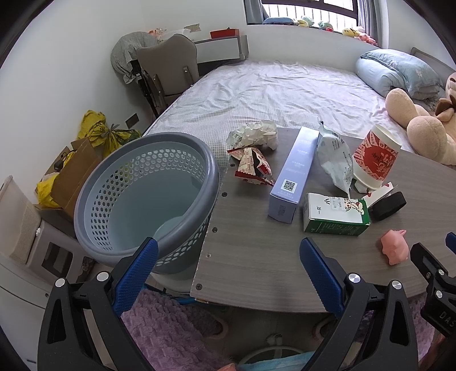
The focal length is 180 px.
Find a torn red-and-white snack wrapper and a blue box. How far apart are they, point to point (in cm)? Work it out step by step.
Torn red-and-white snack wrapper: pixel (254, 169), depth ≈ 20.5 cm
Blue box: pixel (288, 187), depth ≈ 17.9 cm
Offset across the image ≈ 4.0 cm
Depth offset = 20.5 − 17.9 = 2.6 cm
Total distance = √(offset across the image² + depth offset²) = √(4.0² + 2.6²) = 4.8 cm
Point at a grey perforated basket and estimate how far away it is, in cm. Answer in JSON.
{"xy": [157, 187], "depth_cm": 39.6}
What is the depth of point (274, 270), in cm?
16.9
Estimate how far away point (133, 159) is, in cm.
33.8
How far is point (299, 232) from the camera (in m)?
0.191
